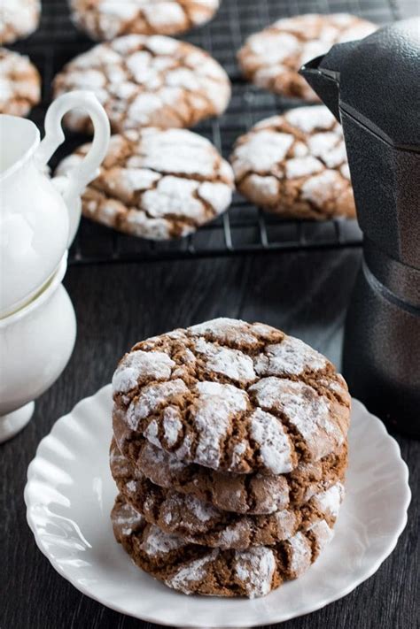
[request] What's the grasp width for the stack of cookies at pixel column 227, row 456? Give it in cm. Answer in a sentence.
[reply] That'd be about 7.1 centimeters.
[request] What is the true length of the crinkle cookie at pixel column 231, row 398, not its size in pixels? Give it in cm. Tell me briefly.
[reply] About 7.2 centimeters.
[request] How much distance separates the camera from the stack of cookies at pixel column 227, row 456? Give it in cm. Answer in a sentence.
[reply] It's about 41.4 centimeters away.
